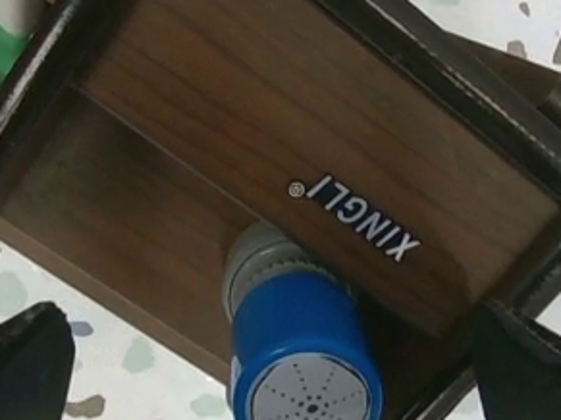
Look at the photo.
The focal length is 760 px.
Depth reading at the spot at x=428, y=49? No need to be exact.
13 centimeters
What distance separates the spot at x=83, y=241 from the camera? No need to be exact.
19 centimeters
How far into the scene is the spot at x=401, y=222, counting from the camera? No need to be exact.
15 centimeters
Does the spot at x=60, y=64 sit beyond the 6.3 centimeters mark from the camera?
Yes
